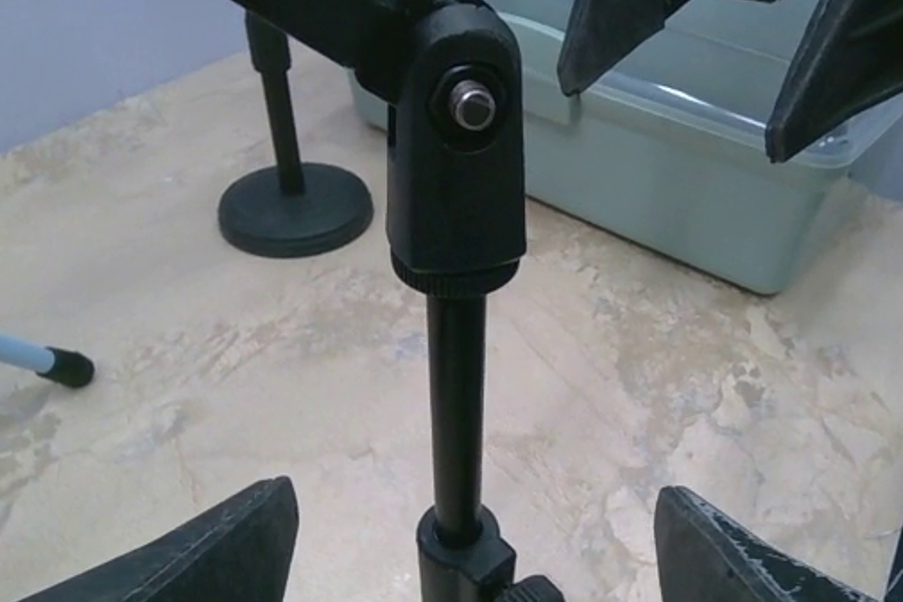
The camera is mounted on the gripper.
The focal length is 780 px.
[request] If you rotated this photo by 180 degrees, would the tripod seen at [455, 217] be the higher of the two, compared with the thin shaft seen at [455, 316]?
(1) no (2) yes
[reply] 1
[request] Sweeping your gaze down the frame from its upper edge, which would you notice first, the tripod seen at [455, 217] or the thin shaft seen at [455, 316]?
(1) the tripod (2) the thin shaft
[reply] 1
